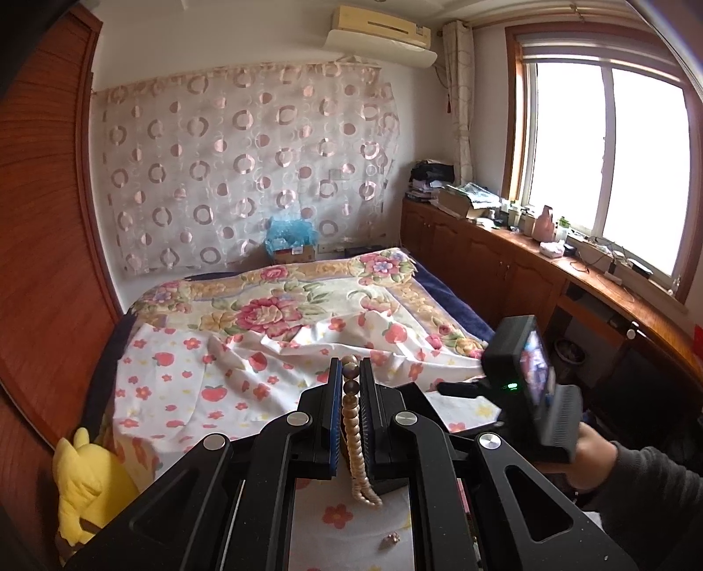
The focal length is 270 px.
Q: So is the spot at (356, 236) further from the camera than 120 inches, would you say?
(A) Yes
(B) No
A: B
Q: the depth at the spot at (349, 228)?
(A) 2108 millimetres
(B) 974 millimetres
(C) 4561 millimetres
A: A
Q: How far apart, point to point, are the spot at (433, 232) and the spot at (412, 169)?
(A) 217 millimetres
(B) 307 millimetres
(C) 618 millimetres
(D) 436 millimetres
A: C
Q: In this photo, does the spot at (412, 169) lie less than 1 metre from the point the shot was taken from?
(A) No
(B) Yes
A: A
